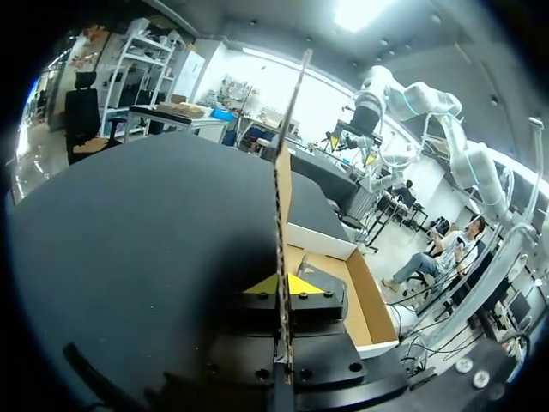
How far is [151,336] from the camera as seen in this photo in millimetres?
98

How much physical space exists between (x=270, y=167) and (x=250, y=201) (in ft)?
1.10

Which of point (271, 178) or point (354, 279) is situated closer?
point (354, 279)

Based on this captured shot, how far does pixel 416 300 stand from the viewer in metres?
1.50

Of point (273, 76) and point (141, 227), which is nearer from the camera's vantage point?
point (141, 227)

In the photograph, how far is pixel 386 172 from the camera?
2.06m

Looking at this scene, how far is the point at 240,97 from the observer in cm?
379.1

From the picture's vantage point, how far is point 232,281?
198mm

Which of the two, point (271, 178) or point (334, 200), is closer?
point (271, 178)

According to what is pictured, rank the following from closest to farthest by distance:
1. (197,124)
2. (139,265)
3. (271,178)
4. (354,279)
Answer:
(139,265) < (354,279) < (271,178) < (197,124)

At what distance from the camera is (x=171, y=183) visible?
313mm

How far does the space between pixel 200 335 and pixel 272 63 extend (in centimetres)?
496.6

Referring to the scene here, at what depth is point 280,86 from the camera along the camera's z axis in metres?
3.65

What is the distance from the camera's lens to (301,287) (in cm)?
9.1

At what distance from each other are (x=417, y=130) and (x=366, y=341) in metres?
5.21

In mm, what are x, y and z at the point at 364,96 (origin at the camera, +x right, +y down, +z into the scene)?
(232, -330, 400)

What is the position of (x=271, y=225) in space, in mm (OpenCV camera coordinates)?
(-21, 24, 339)

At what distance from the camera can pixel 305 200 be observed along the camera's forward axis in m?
0.53

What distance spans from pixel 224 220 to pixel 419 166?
231.71 inches

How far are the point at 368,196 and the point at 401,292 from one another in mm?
1214

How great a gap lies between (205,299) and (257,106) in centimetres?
466.6

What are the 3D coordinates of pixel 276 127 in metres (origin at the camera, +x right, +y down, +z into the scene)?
(-0.144, -2.037, 4.004)

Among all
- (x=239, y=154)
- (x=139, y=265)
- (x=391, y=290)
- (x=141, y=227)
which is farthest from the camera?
(x=391, y=290)
